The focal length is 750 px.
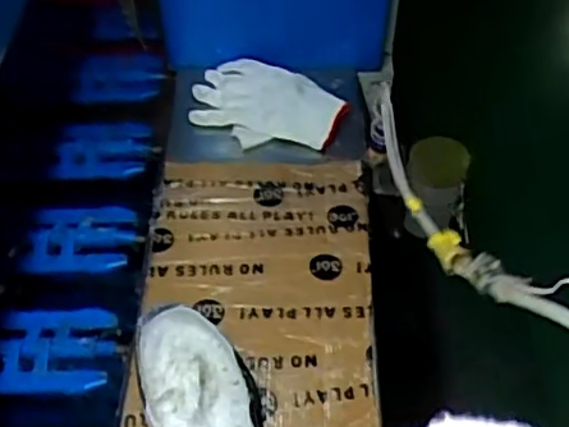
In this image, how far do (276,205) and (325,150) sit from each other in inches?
4.13

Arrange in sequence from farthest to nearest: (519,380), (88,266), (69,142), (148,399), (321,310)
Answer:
1. (519,380)
2. (69,142)
3. (88,266)
4. (321,310)
5. (148,399)

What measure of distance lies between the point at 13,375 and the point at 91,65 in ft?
1.660

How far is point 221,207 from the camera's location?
85.2cm

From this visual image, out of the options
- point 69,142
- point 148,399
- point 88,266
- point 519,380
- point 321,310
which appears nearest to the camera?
point 148,399

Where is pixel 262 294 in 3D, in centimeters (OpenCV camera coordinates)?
(-2.2, 8.4, 77.1)

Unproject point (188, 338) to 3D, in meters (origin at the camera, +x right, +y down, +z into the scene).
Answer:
(-0.089, 0.116, 0.693)

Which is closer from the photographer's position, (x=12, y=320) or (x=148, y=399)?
(x=148, y=399)

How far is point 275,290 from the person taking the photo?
2.541 ft

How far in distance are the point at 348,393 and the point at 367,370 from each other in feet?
0.098

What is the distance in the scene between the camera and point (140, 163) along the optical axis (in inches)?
38.00

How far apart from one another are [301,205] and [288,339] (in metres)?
0.178

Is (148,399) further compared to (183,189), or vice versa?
(183,189)

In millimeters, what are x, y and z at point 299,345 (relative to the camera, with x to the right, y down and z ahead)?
(15, 130, 732)

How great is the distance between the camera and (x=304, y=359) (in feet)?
2.362

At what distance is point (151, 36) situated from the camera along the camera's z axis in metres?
1.091

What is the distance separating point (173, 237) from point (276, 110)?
0.222 meters

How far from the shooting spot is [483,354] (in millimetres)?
1168

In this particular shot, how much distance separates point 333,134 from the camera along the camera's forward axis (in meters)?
0.918

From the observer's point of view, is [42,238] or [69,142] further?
[69,142]

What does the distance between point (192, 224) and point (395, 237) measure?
1.052 feet

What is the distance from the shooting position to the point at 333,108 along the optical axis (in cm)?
94.4

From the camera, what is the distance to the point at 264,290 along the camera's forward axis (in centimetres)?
77.3
